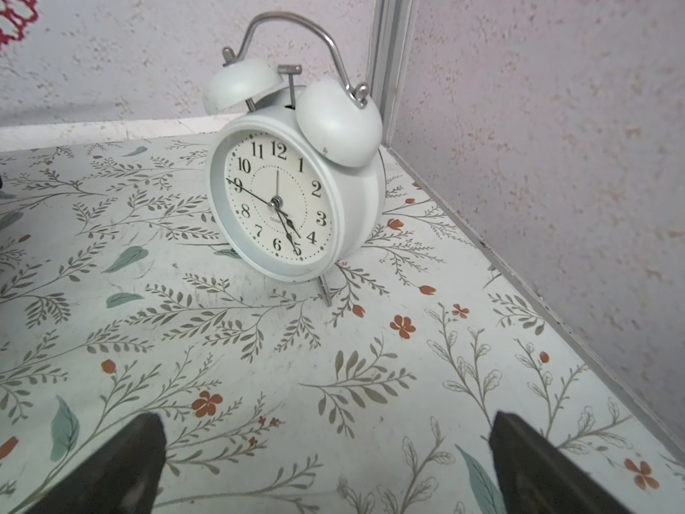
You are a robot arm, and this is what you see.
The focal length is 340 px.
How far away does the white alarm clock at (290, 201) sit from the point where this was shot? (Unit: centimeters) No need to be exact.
~21 cm
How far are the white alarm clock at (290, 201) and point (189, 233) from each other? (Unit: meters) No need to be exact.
~0.12 m
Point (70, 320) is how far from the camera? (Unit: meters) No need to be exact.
~0.21 m
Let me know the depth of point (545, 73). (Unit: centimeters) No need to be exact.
~29 cm
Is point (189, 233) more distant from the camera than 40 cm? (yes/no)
no
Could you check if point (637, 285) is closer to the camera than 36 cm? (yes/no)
yes
